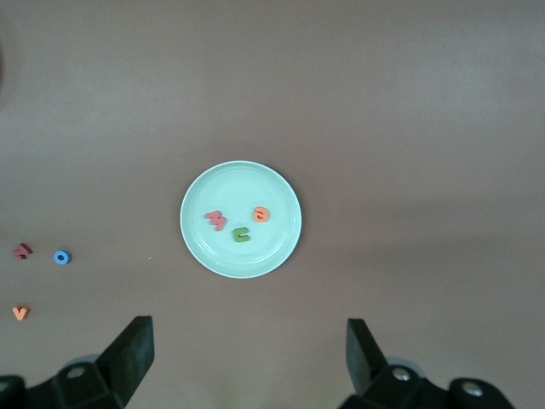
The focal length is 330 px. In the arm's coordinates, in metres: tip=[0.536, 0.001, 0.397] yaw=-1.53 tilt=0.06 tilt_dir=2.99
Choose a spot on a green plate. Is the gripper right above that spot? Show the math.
Green plate: at (201, 248)
Where the gripper would land: (268, 200)
Offset right in the image ≈ -0.115 m
Offset up in the image ≈ -0.079 m
Image right, in the arm's axes = (cos(yaw), sin(yaw)) = (cos(-1.53), sin(-1.53)) = (0.041, -0.999)
Image up, in the arm's axes = (-sin(yaw), cos(yaw)) = (0.999, 0.041)
Move = offset right * image right + offset up * image up = -0.115 * (0.041, -0.999) + (-0.079) * (0.999, 0.041) = (-0.084, 0.112) m
Target = tip + move = (0.536, 0.001) + (-0.084, 0.112) = (0.452, 0.113) m
Distance to move = sqrt((-0.084)^2 + 0.112^2) = 0.140 m
Lined up (within 0.02 m)? 0.140 >= 0.02, so no
